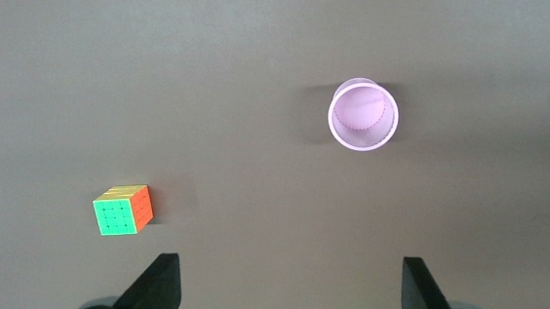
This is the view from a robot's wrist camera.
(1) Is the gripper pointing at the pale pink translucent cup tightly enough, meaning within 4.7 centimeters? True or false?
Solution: false
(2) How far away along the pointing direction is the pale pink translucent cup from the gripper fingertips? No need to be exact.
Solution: 42 centimeters or so.
